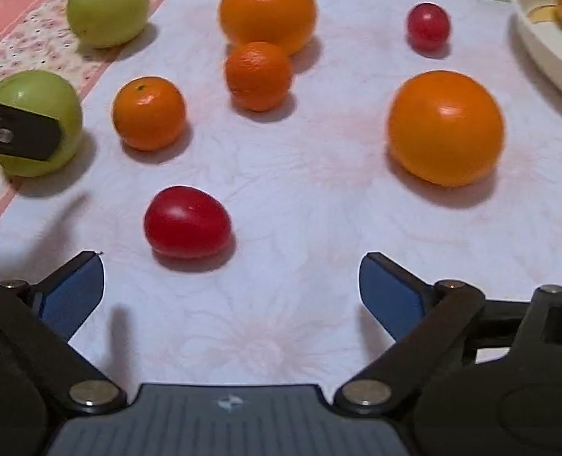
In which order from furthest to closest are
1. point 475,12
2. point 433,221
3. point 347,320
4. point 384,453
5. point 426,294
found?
point 475,12 > point 433,221 > point 347,320 > point 426,294 > point 384,453

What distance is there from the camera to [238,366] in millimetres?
167

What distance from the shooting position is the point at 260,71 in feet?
0.727

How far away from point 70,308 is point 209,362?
2.77 inches

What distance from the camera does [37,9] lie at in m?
0.306

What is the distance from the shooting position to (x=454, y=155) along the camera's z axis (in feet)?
0.632

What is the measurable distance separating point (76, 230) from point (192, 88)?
0.107 meters

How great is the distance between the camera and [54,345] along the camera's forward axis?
2.74 inches

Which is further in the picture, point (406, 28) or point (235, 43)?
point (406, 28)

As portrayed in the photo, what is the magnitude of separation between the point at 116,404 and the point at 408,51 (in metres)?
0.277

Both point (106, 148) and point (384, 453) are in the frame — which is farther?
point (106, 148)

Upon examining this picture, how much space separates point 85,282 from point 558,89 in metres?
0.299

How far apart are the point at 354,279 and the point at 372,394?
12.7 cm

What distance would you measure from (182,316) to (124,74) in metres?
0.162

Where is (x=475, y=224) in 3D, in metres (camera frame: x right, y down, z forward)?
(0.091, 0.001, 0.205)

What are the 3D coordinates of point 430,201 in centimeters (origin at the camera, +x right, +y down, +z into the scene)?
(7.0, -1.1, 21.2)

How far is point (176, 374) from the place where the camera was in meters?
0.163

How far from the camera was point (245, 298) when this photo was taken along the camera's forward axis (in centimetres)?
18.3

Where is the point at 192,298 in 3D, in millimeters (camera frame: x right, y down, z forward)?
(-34, 29, 181)

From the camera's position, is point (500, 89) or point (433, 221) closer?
point (433, 221)

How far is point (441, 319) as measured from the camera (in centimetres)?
8.5

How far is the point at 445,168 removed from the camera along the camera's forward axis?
197mm

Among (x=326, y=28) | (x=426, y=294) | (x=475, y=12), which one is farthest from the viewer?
(x=475, y=12)
